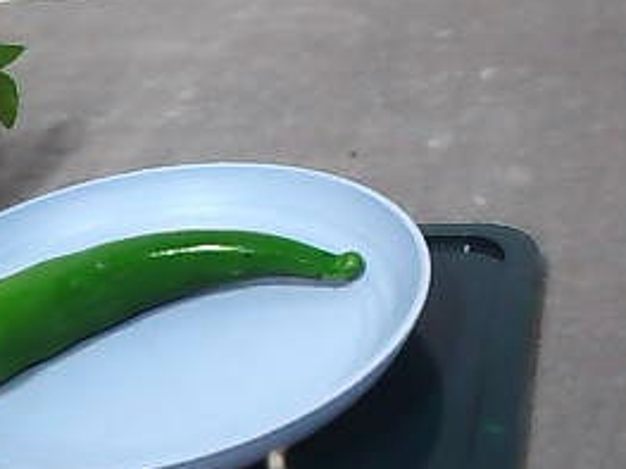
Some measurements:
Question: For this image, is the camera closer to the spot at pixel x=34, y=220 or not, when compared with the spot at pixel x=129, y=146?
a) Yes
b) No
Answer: a

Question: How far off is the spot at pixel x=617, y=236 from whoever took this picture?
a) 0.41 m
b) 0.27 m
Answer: a

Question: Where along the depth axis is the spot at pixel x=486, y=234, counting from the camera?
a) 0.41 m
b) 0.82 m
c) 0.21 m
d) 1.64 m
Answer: a

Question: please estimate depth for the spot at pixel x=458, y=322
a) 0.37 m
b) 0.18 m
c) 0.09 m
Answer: a

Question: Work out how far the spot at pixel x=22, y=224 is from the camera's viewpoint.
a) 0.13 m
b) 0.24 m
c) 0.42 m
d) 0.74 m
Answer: c

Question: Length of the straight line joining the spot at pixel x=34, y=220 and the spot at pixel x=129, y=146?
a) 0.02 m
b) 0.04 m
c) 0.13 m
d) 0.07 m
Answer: c

